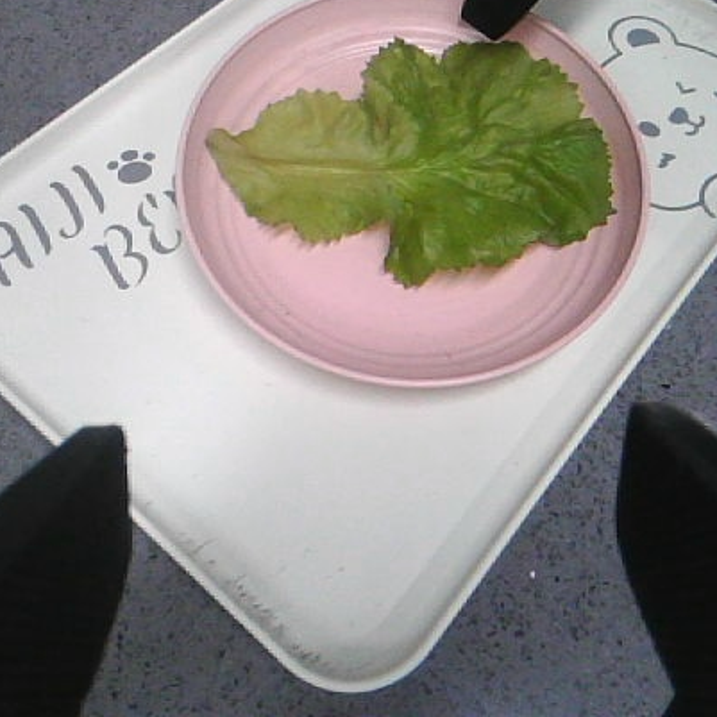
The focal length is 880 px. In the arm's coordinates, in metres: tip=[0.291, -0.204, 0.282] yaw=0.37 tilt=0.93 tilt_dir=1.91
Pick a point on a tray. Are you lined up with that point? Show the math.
Tray: pixel (337, 506)
Spot straight below the gripper: (327, 665)
Offset right in the image: about 0.002 m
Offset up in the image: about 0.053 m
Image right, in the arm's axes = (cos(yaw), sin(yaw)) = (cos(0.37), sin(0.37)) = (0.932, 0.362)
Image up, in the arm's axes = (-sin(yaw), cos(yaw)) = (-0.362, 0.932)
Move = offset right * image right + offset up * image up = 0.002 * (0.932, 0.362) + 0.053 * (-0.362, 0.932) = (-0.017, 0.050) m
New position = tip + move = (0.291, -0.204) + (-0.017, 0.050) = (0.274, -0.154) m
Length of the move = sqrt((-0.017)^2 + 0.050^2) = 0.053 m
Lined up (within 0.02 m)? 0.053 >= 0.02, so no
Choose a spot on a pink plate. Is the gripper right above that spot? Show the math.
Pink plate: pixel (324, 301)
Spot straight below the gripper: (327, 665)
Offset right in the image: about -0.004 m
Offset up in the image: about 0.141 m
Image right, in the arm's axes = (cos(yaw), sin(yaw)) = (cos(0.37), sin(0.37)) = (0.932, 0.362)
Image up, in the arm's axes = (-sin(yaw), cos(yaw)) = (-0.362, 0.932)
Move = offset right * image right + offset up * image up = -0.004 * (0.932, 0.362) + 0.141 * (-0.362, 0.932) = (-0.055, 0.130) m
New position = tip + move = (0.291, -0.204) + (-0.055, 0.130) = (0.236, -0.074) m
Length of the move = sqrt((-0.055)^2 + 0.130^2) = 0.141 m
Lined up (within 0.02 m)? 0.141 >= 0.02, so no
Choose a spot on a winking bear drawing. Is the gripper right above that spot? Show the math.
Winking bear drawing: pixel (701, 104)
Spot straight below the gripper: (327, 665)
Offset right in the image: about 0.179 m
Offset up in the image: about 0.256 m
Image right, in the arm's axes = (cos(yaw), sin(yaw)) = (cos(0.37), sin(0.37)) = (0.932, 0.362)
Image up, in the arm's axes = (-sin(yaw), cos(yaw)) = (-0.362, 0.932)
Move = offset right * image right + offset up * image up = 0.179 * (0.932, 0.362) + 0.256 * (-0.362, 0.932) = (0.074, 0.303) m
New position = tip + move = (0.291, -0.204) + (0.074, 0.303) = (0.365, 0.099) m
Length of the move = sqrt(0.074^2 + 0.303^2) = 0.312 m
Lined up (within 0.02 m)? 0.312 >= 0.02, so no
